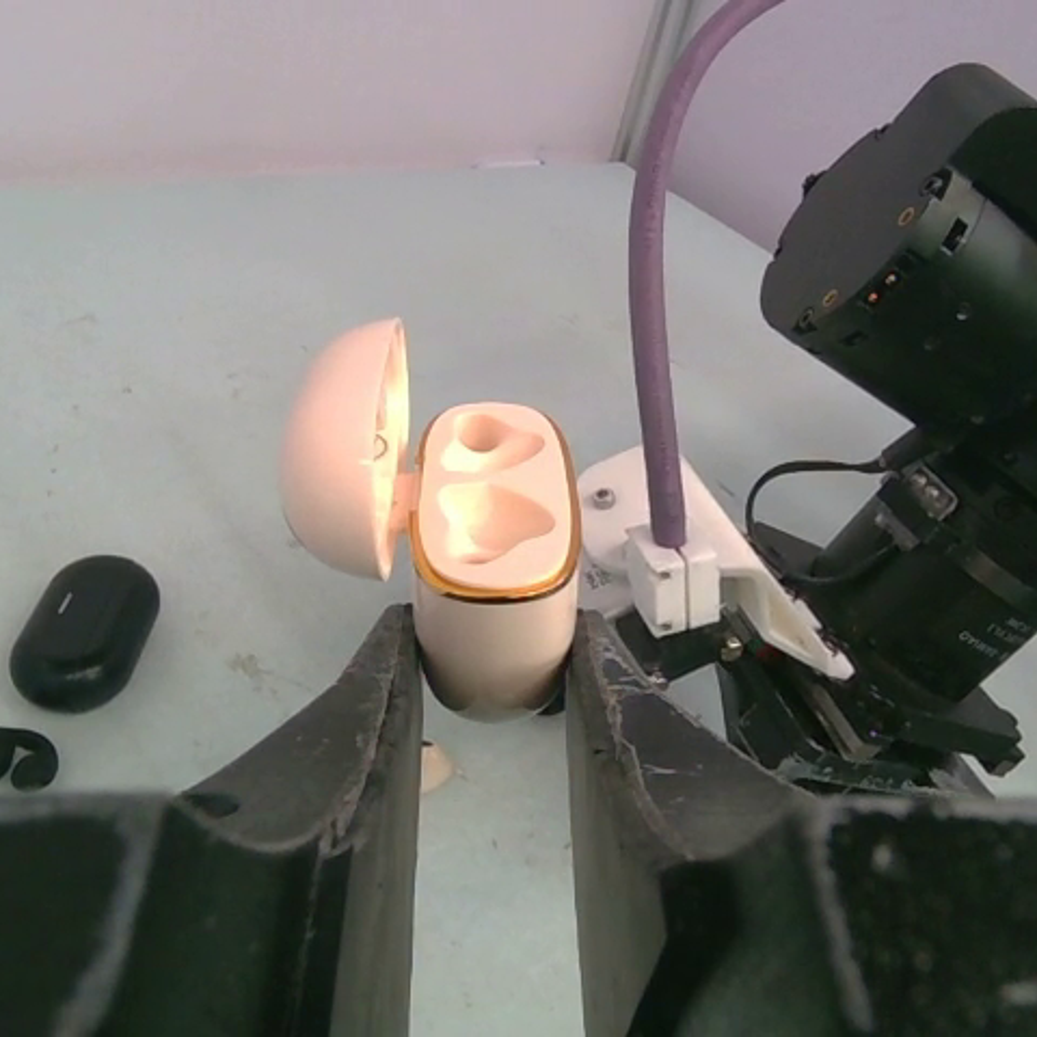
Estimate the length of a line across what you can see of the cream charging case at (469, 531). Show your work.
Real size ~ 5.2 cm
Edges: (317, 358), (570, 646)
Size in pixels = sqrt((570 - 317)**2 + (646 - 358)**2) = 383 px
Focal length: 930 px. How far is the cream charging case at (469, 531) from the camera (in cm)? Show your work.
Depth = focal length * real size / size in pixels = 930 * 5.2 / 383 = 12.6 cm
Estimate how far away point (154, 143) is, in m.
0.650
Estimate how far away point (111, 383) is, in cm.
46.4
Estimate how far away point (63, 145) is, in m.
0.615
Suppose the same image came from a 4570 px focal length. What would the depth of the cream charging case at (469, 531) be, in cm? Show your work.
Depth = focal length * real size / size in pixels = 4570 * 5.2 / 383 = 62.0 cm
